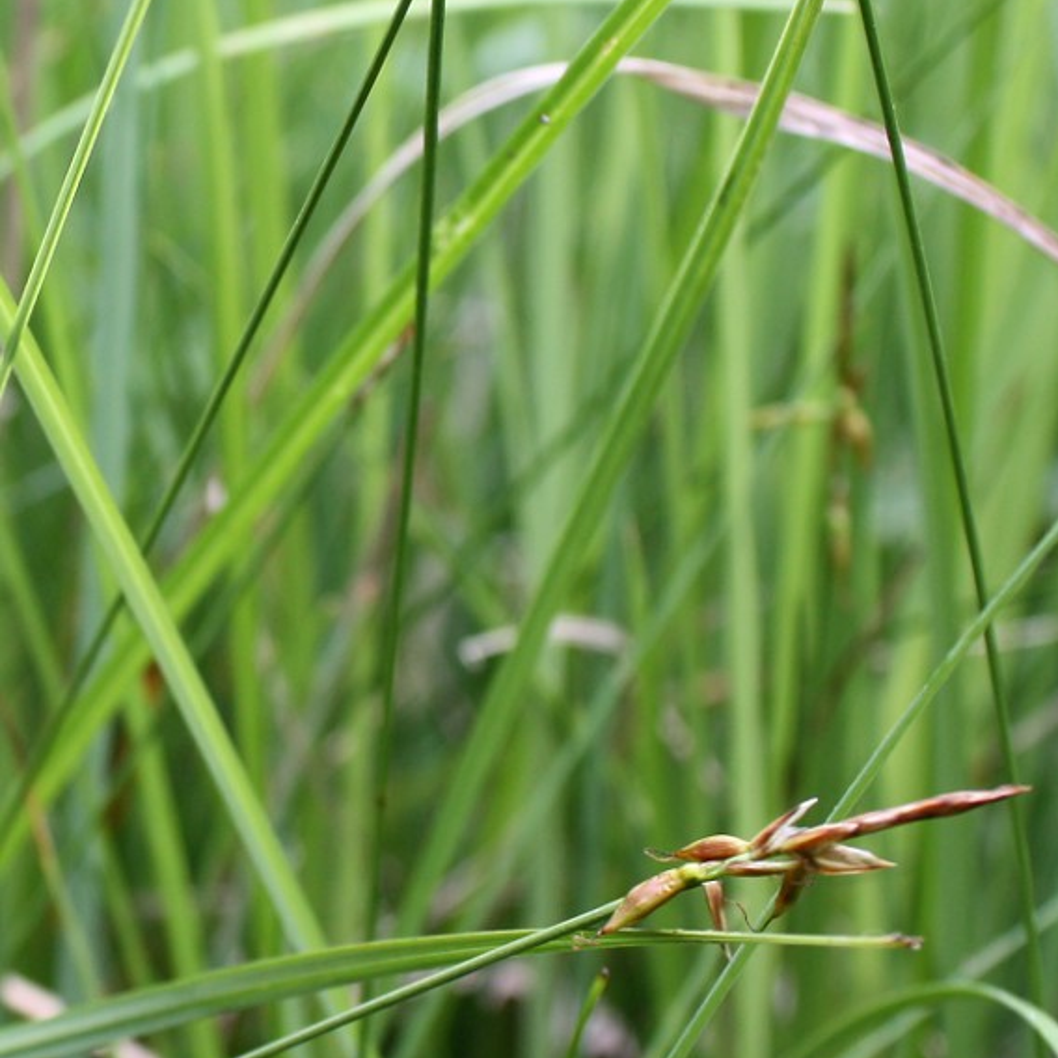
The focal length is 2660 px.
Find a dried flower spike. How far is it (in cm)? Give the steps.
Location: (786, 859)
Endpoints: (600, 934), (1010, 794)
Apparent size = sqrt((1010 - 600)^2 + (934 - 794)^2) = 433 px
Physical size: about 1.8 cm
Distance = focal length * physical size / apparent size = 2660 * 1.8 / 433 = 11.1 cm
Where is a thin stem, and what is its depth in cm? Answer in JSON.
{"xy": [954, 442], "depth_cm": 13.0}
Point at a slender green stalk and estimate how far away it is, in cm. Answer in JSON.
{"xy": [405, 503], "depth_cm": 12.5}
